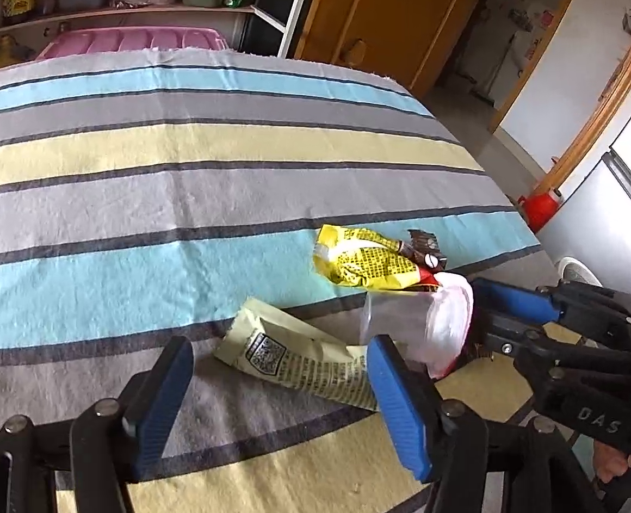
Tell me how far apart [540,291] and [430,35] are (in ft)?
4.728

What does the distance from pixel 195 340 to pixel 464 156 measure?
0.340 metres

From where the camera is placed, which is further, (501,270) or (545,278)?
(545,278)

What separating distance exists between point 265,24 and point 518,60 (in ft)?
10.027

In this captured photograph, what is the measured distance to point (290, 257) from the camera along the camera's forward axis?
0.559ft

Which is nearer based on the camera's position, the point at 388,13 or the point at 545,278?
the point at 545,278

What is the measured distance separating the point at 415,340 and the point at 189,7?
1.149 meters

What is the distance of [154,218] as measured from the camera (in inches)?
6.06

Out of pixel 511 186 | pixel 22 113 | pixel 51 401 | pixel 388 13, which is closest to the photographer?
pixel 51 401

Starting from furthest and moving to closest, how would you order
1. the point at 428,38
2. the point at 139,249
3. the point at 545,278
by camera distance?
the point at 428,38
the point at 545,278
the point at 139,249

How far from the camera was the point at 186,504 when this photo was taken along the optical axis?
8.7 centimetres

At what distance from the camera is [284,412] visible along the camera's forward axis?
4.82 inches

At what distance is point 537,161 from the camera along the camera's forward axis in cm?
202.1

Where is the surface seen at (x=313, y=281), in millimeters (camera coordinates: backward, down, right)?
(-166, 12, -1)

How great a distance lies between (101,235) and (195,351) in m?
0.074

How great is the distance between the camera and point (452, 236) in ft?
0.769

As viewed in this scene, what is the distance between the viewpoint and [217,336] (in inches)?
5.17

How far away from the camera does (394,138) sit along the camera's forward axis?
29.7 centimetres

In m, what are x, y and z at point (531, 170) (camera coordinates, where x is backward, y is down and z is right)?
(-2.074, -0.626, 1.637)

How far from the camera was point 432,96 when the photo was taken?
2182mm

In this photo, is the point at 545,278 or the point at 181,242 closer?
the point at 181,242

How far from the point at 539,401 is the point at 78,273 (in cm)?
20.2

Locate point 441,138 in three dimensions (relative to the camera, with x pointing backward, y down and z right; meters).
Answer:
(-0.345, -0.131, 0.146)
